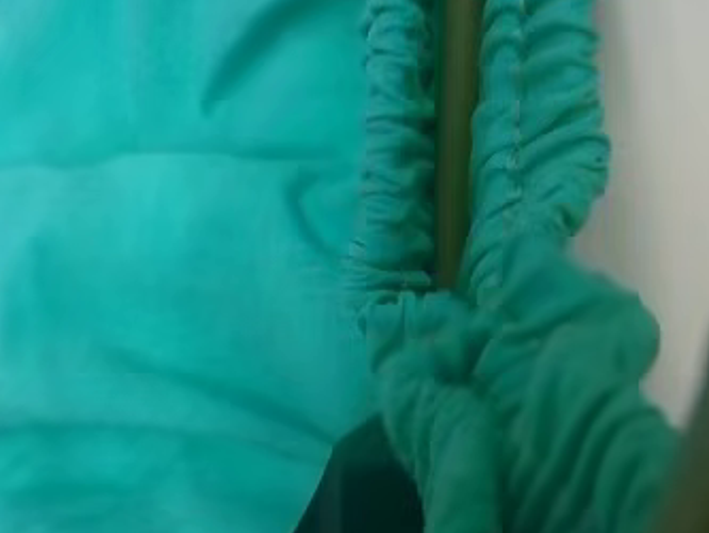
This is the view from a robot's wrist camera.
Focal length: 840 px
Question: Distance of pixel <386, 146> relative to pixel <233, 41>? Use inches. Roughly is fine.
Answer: 2 in

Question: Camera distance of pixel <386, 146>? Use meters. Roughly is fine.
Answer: 0.09 m

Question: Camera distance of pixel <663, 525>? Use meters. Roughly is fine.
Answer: 0.07 m

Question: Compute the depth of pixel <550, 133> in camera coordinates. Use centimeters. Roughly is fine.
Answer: 9 cm

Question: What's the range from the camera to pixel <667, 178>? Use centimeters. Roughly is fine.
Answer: 17 cm

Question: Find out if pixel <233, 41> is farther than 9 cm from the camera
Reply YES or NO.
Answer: YES

